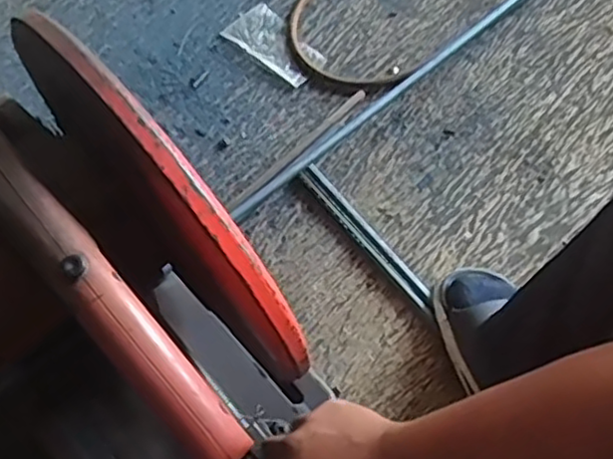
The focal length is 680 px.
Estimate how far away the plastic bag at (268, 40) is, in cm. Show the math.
Edges: (227, 25), (305, 81)
Real span ≈ 13.3 cm
Span in the image = sqrt((305 - 227)^2 + (81 - 25)^2) = 96 px
Distance from the camera = focal length * real span / span in the image = 680 * 13.3 / 96 = 94.2 cm
